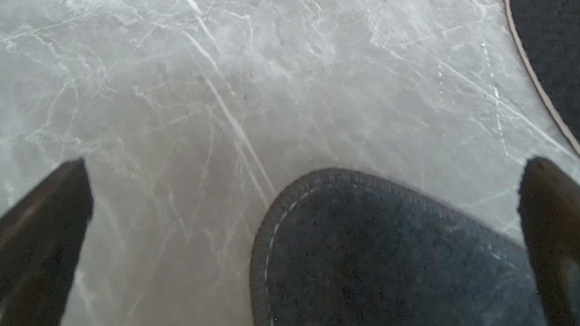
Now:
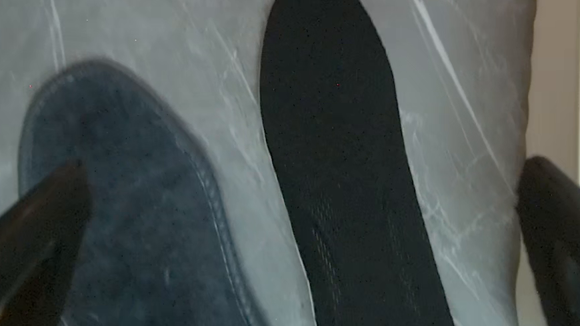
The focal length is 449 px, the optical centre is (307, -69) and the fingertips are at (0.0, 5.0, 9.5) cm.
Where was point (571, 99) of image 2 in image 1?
out of view
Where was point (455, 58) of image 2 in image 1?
out of view
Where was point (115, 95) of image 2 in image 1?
[368, 212]
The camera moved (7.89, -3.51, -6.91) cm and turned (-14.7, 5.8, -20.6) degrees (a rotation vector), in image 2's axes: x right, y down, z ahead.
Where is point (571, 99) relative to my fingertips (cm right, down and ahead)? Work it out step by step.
Match in image 1: out of view, so can't triangulate
Estimated depth ≈ 22.0 cm
Right of the camera ≈ 13.0 cm
Down from the camera ≈ 7.8 cm
Offset = (right, down, depth) - fingertips = (13.0, 7.8, 22.0) - (0.0, 5.0, 9.5) = (13.0, 2.8, 12.5) cm
Is that point where the fingertips would close? no
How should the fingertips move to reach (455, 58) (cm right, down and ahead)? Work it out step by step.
Match in image 1: out of view, so can't triangulate
Estimated depth ≈ 28.2 cm
Right of the camera ≈ 9.3 cm
Down from the camera ≈ 7.5 cm
Offset = (right, down, depth) - fingertips = (9.3, 7.5, 28.2) - (0.0, 5.0, 9.5) = (9.3, 2.5, 18.7) cm
Is that point where the fingertips would close? no
